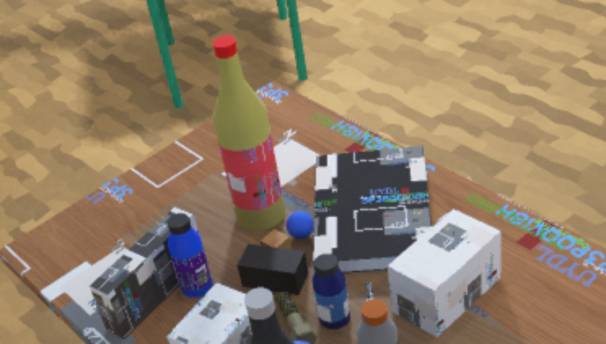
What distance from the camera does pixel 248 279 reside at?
52.24 inches

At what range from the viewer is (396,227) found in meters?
1.360

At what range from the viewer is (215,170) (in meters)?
1.562

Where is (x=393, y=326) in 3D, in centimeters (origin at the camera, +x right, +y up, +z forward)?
(10.5, -18.0, 111.6)

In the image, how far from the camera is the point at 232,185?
139.2cm

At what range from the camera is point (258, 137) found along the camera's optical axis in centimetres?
133.5

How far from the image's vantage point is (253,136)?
1329 millimetres

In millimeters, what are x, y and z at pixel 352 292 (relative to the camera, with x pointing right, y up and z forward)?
(67, -164, 1305)

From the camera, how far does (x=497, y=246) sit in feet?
4.101

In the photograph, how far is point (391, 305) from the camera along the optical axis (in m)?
1.260

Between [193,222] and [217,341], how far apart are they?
326 millimetres

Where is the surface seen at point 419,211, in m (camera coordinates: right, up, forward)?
(0.164, -0.056, 1.380)

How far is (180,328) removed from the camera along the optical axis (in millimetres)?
1070
